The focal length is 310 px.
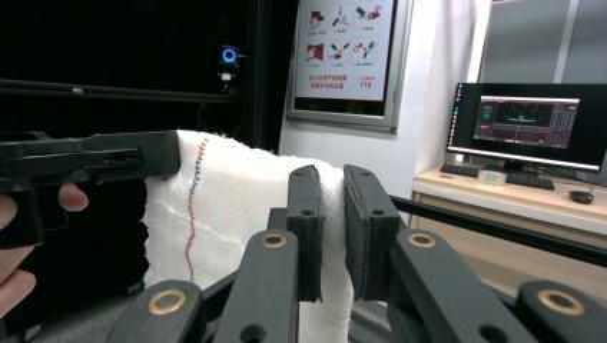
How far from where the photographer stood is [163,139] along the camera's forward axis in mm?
163

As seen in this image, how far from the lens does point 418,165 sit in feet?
4.43

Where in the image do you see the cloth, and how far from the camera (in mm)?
(229,207), 150 mm

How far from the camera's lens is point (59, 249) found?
4.229ft

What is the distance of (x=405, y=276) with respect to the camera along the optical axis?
0.213ft

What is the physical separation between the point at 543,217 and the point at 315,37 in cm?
121.0

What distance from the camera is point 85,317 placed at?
145.5cm

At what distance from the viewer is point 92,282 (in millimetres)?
1432

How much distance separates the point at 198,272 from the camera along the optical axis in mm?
170

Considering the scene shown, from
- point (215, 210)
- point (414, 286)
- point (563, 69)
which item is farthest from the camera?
point (563, 69)

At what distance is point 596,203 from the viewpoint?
107.7cm

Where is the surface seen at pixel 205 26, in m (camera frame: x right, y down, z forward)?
(-0.427, -0.635, 1.356)

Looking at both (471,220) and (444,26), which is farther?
(444,26)

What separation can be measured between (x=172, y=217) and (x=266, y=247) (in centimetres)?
12.9

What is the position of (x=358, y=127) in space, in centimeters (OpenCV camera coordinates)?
(26.0, -20.3, 145.7)

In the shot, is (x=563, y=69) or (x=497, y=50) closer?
(x=563, y=69)

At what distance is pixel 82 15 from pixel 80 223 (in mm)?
831

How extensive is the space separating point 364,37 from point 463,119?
65.6cm
